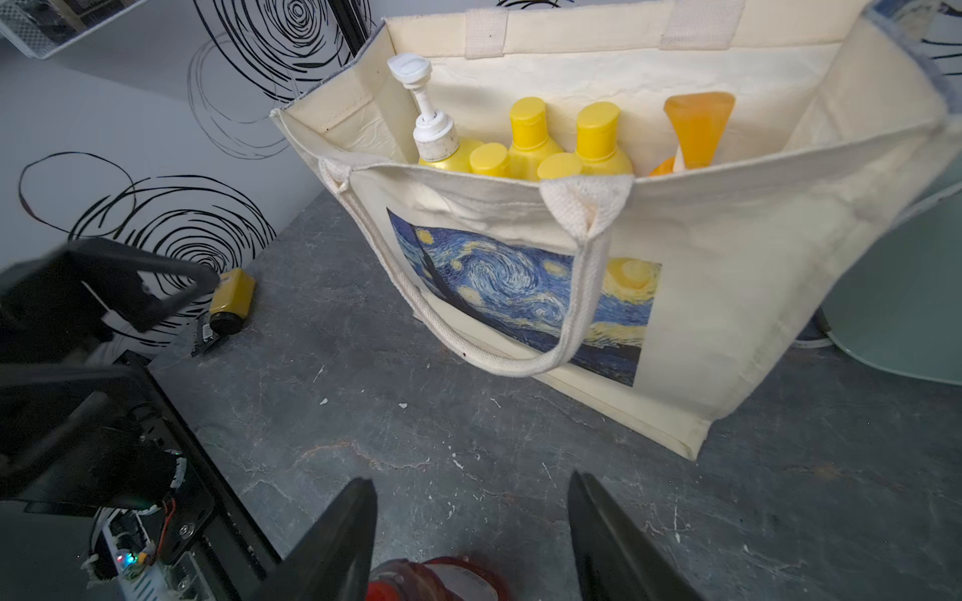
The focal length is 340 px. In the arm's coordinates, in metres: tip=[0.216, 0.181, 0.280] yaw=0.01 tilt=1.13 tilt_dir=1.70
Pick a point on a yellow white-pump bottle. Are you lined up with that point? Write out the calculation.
Yellow white-pump bottle: at (442, 148)
Where the gripper would land, going straight down: (548, 548)
Gap right in the picture ≈ -0.035 m
Gap up in the picture ≈ 0.237 m
Picture right, in the arm's axes = (cos(yaw), sin(yaw)) = (cos(0.01), sin(0.01)) = (1.000, 0.010)
Picture up, in the arm's axes = (-sin(yaw), cos(yaw)) = (-0.010, 1.000)
Move = gap right × picture right + gap up × picture up = -0.035 × (1.000, 0.010) + 0.237 × (-0.010, 1.000) = (-0.037, 0.237) m
New position = tip + move = (0.216, 0.181) + (-0.037, 0.237) = (0.179, 0.418) m
Distance to move = √((-0.037)² + 0.237²) = 0.240 m
Lined up (within 0.02 m)? 0.240 ≥ 0.02, so no
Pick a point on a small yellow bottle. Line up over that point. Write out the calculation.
Small yellow bottle: at (603, 157)
Where the gripper would land, going straight down: (548, 548)
Gap right in the picture ≈ 0.082 m
Gap up in the picture ≈ 0.202 m
Picture right, in the arm's axes = (cos(yaw), sin(yaw)) = (cos(0.01), sin(0.01)) = (1.000, 0.010)
Picture up, in the arm's axes = (-sin(yaw), cos(yaw)) = (-0.010, 1.000)
Move = gap right × picture right + gap up × picture up = 0.082 × (1.000, 0.010) + 0.202 × (-0.010, 1.000) = (0.080, 0.203) m
New position = tip + move = (0.216, 0.181) + (0.080, 0.203) = (0.296, 0.384) m
Distance to move = √(0.080² + 0.203²) = 0.218 m
Lined up to begin with (within 0.02 m)? 0.218 ≥ 0.02, so no
